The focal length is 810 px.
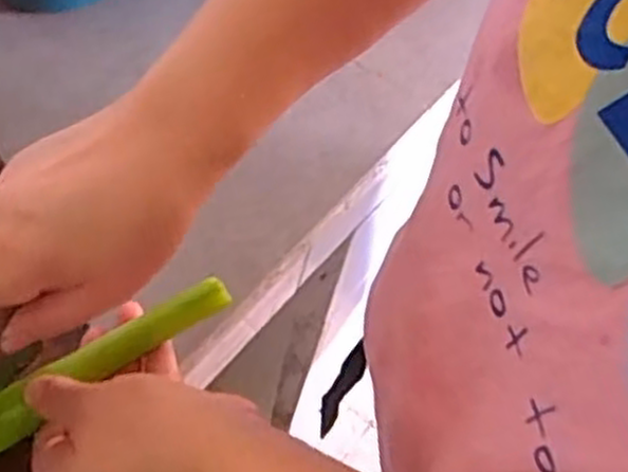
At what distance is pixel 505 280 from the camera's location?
0.256 meters

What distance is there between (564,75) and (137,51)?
43.6 cm

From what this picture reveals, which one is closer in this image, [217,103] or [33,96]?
[217,103]

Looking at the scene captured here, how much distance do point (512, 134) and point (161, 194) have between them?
14.9 centimetres

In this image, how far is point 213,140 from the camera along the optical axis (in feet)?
1.099

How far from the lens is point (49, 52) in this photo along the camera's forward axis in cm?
58.7

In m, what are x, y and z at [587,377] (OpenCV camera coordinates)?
(0.070, 0.035, 0.217)

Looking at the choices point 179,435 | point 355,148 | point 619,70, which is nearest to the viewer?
point 619,70

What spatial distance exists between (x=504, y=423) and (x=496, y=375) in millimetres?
15

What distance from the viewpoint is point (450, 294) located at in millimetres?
296

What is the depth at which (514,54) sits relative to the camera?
25.0cm

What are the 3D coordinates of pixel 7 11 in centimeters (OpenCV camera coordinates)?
(-24.0, -17.6, 60.9)

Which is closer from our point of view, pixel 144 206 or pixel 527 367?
pixel 527 367

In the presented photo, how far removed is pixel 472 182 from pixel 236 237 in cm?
26.5

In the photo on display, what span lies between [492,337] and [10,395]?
9.30 inches

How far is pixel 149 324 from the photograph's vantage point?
0.404 m

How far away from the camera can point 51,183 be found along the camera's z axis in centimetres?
32.2

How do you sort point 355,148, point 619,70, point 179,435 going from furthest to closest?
1. point 355,148
2. point 179,435
3. point 619,70

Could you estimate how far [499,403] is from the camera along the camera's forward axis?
0.261m

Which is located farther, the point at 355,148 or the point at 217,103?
the point at 355,148

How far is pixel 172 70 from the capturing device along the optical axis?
1.090 feet

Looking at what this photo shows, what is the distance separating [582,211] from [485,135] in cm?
4.9

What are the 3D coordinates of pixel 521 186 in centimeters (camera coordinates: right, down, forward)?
(6.1, -1.5, 24.4)
